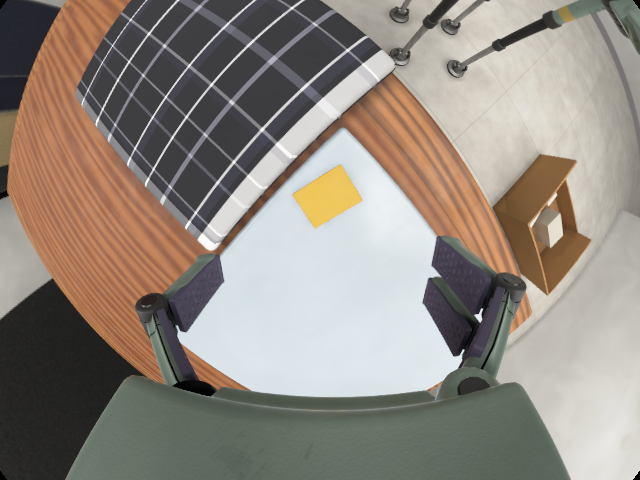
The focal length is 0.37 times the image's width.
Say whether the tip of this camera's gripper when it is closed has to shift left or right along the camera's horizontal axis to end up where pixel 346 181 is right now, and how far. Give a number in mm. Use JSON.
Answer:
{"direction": "right", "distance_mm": 33}

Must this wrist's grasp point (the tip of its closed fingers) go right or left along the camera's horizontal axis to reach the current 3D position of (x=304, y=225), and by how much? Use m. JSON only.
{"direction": "left", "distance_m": 0.026}

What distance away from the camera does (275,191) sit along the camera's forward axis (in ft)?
1.09

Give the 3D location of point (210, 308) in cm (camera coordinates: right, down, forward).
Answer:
(-20.9, 13.1, 40.8)

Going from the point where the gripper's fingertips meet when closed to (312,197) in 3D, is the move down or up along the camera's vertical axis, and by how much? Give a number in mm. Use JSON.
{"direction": "up", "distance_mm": 76}

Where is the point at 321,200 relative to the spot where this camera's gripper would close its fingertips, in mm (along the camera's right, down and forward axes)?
(-1, -72, 197)

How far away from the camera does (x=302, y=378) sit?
475 millimetres

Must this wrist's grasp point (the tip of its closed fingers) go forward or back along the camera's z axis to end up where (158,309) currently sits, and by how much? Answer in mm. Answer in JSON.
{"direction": "back", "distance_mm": 52}

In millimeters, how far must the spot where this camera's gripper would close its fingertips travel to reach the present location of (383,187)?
227

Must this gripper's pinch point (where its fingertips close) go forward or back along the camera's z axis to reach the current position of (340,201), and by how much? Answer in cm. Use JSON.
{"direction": "forward", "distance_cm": 19.6}

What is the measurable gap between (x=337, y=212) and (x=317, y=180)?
5.3 cm

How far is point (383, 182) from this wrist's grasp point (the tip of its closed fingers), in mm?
227

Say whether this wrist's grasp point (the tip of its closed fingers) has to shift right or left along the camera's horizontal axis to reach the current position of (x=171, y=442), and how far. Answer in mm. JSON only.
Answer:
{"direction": "left", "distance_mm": 26}

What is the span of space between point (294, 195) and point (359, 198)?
90 millimetres

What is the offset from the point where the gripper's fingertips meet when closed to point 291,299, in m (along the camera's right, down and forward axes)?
(-0.051, 0.083, 0.262)

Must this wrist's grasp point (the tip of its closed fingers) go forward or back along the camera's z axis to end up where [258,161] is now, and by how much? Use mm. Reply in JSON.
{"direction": "forward", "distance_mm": 168}

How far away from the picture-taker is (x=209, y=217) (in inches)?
12.89

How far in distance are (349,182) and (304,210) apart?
0.07 m

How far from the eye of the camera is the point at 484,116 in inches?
35.35

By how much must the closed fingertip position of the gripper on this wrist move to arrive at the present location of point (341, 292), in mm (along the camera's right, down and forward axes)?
(32, 69, 254)
